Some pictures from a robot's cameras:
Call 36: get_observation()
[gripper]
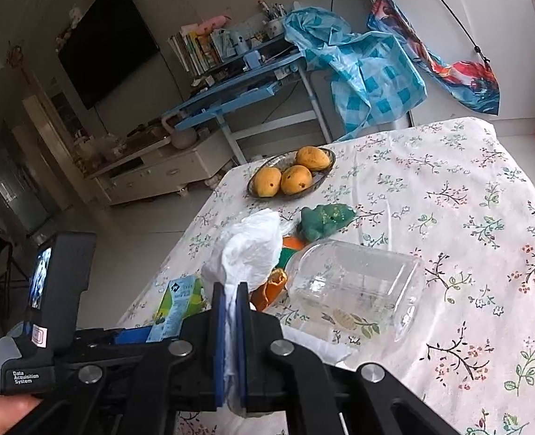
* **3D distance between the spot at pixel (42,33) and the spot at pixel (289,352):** 135 in
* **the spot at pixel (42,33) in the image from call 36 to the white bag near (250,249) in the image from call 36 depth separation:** 66 in
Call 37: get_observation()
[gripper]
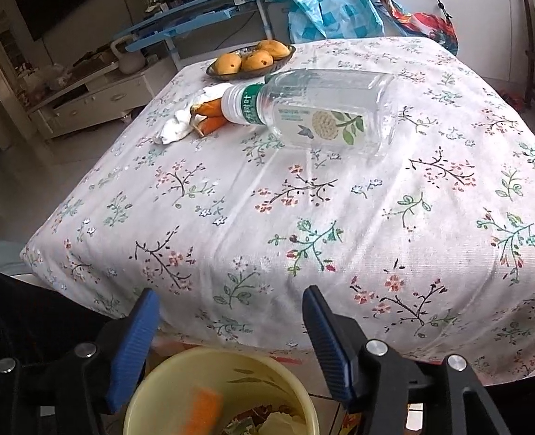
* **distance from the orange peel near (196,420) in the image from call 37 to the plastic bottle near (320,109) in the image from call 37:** 18 in
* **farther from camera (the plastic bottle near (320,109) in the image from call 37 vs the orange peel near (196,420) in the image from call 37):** The orange peel
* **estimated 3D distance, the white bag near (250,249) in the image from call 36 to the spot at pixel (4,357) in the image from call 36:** 6 in
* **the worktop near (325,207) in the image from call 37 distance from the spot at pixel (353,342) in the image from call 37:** 4 in
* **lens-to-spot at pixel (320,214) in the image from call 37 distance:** 7 in
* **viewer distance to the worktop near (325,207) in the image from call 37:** 7 in
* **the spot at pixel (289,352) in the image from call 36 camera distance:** 3 in
